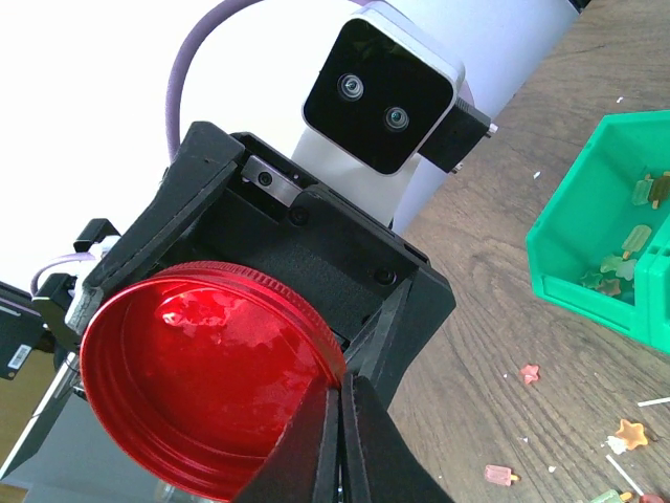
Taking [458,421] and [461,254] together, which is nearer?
[458,421]

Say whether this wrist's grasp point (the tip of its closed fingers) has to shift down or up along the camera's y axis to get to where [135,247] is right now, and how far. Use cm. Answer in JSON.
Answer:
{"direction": "up", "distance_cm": 3.5}

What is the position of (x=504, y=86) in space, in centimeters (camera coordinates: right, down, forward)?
(31.4, -30.2, 74.3)

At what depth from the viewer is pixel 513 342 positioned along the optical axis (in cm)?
44.6

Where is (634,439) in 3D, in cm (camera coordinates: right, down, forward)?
(23.0, 14.3, 30.8)

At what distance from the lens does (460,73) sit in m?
0.131

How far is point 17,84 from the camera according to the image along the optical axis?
619mm

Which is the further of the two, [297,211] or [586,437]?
[586,437]

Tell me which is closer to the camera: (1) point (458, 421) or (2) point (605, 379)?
(2) point (605, 379)

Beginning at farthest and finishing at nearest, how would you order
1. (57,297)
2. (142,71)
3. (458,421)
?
(142,71) → (458,421) → (57,297)

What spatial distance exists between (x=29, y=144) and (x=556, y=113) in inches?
32.16

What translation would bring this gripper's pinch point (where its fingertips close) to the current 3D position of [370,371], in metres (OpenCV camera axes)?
(0.009, -0.001, 0.017)

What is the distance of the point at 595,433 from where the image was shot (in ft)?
1.100

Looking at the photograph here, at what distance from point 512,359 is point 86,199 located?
0.718 meters

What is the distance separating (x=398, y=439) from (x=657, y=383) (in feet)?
1.181

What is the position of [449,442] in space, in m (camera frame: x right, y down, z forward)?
(0.129, 0.212, 0.449)

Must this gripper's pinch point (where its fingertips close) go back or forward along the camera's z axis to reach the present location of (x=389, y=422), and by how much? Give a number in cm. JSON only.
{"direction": "back", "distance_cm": 2.6}

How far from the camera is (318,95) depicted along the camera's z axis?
0.142 metres

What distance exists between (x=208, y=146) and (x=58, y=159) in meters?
0.695

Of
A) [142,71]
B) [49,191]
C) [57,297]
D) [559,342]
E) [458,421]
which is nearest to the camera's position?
[57,297]

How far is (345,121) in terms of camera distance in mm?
145

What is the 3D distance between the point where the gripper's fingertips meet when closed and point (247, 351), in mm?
25

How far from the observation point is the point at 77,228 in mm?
735

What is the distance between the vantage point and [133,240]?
0.101m

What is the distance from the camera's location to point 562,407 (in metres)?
0.368

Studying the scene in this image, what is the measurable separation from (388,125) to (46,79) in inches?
27.55

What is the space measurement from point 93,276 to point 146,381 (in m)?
0.033
